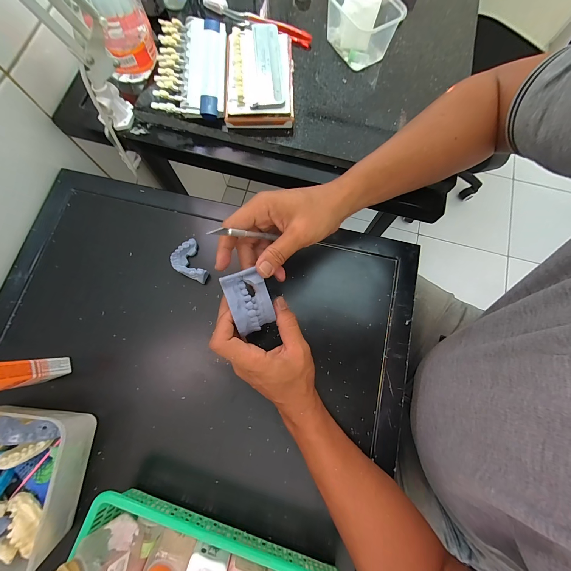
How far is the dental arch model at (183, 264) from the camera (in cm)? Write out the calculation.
Endpoints: (187, 240), (204, 284)
Real size ≈ 7.1 cm
Size in pixels = sqrt((204 - 187)^2 + (284 - 240)^2) = 47 px
Focal length ≈ 260 px
Depth = focal length * real size / size in pixels = 260 * 7.1 / 47 = 39.3 cm
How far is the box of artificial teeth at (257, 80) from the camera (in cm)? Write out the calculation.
Endpoints: (259, 24), (259, 129)
Real size ≈ 15.0 cm
Size in pixels = 129 - 24 = 105 px
Depth = focal length * real size / size in pixels = 260 * 15.0 / 105 = 37.1 cm
